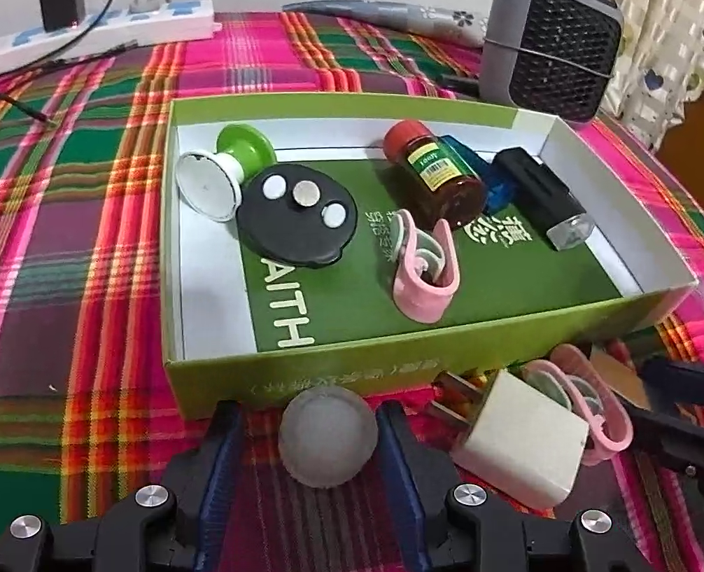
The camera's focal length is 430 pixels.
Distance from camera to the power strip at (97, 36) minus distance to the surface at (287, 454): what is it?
around 7.2 in
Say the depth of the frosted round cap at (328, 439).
around 4.3 in
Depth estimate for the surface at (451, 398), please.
around 5.7 in
